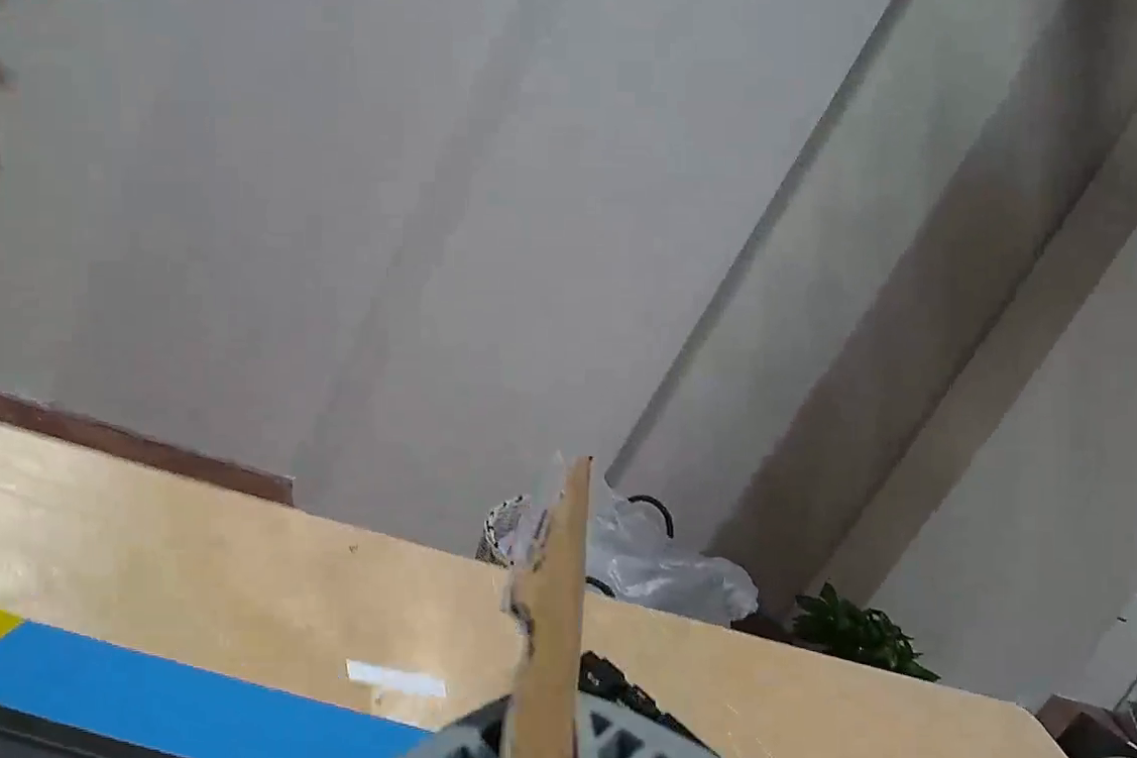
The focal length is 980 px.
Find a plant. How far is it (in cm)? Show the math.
Location: (851, 631)
Opposite edges: (797, 606), (917, 652)
Apparent span = √((917 - 797)² + (652 - 606)²) = 129 px
Real span ≈ 27.7 cm
Depth = focal length × real span / apparent span = 980 × 27.7 / 129 = 210.4 cm
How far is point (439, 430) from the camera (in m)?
1.749
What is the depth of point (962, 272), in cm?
213.3
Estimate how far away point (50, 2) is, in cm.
141.8
